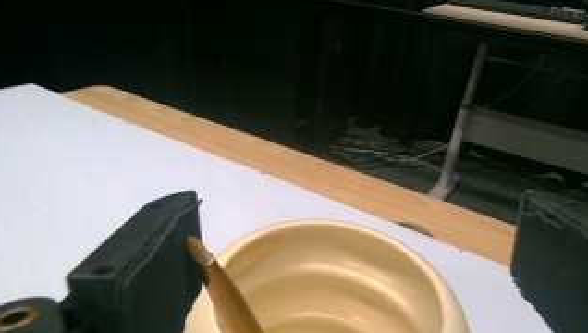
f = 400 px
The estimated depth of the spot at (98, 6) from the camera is 1.30 m.
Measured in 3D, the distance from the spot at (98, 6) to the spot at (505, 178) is 1.76 m.
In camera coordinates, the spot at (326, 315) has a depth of 0.19 m.
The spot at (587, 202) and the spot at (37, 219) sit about 1.95 m from each other.
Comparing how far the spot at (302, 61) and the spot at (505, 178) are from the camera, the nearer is the spot at (302, 61).
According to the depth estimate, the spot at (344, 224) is 0.17 m from the camera.
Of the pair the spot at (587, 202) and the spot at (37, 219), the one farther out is the spot at (587, 202).
